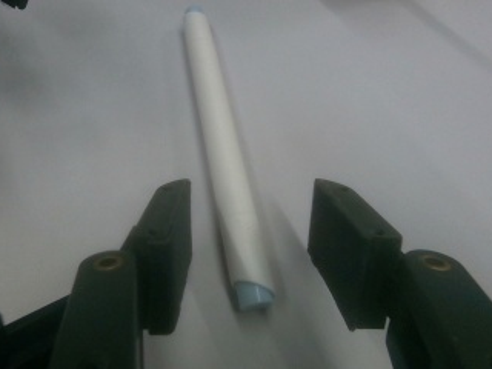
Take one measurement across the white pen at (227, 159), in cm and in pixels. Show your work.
Real size ≈ 1.5 cm
Edges: (206, 164), (244, 156)
Size in the image = √((244 - 206)² + (164 - 156)²) = 39 px
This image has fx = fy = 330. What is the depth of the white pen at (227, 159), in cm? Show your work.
Distance = focal length × real size / size in the image = 330 × 1.5 / 39 = 12.7 cm
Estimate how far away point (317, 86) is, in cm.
15.9
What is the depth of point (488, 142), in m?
0.148
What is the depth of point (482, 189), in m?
0.134
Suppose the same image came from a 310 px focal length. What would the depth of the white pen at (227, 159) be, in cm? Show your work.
Distance = focal length × real size / size in the image = 310 × 1.5 / 39 = 11.9 cm
